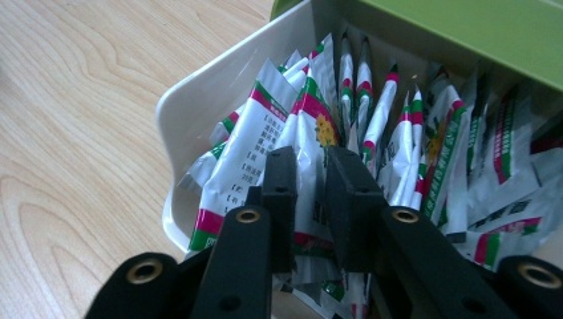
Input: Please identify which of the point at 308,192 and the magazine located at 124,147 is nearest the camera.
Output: No magazine in view
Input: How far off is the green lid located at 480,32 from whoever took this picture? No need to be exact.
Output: 11cm
